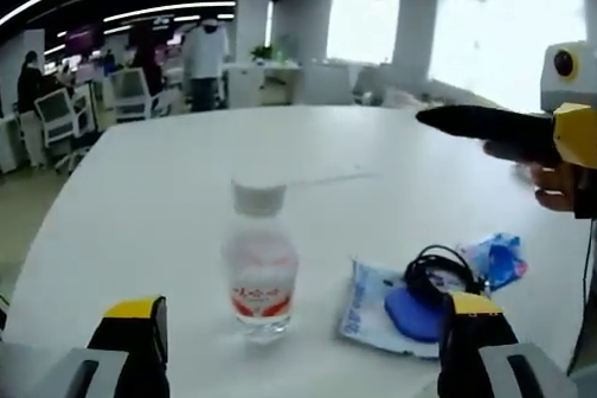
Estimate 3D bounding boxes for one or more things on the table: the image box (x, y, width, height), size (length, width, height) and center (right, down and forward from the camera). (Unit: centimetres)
- clear plastic bottle: [223, 182, 75, 157], [5.0, 2.3, 17.3], [-2.7, 7.3, 18.1] cm
- blue and white packet: [339, 261, 99, 98], [11.7, 10.8, 2.5], [10.9, 12.6, 25.4] cm

